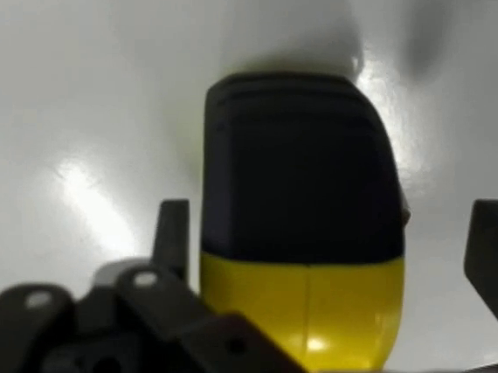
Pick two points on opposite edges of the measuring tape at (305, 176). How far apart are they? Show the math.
Physical size ~ 4.6 cm
Edge pixels: (201, 219), (404, 225)
Size in pixels = sqrt((404 - 201)**2 + (225 - 219)**2) = 203 px
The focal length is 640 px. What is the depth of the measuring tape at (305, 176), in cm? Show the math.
Depth = focal length * physical size / size in pixels = 640 * 4.6 / 203 = 14.5 cm
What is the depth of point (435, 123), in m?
0.19
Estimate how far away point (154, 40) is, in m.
0.18
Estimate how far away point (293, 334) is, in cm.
13.7
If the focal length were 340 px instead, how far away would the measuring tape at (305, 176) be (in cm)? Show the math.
Depth = focal length * physical size / size in pixels = 340 * 4.6 / 203 = 7.7 cm
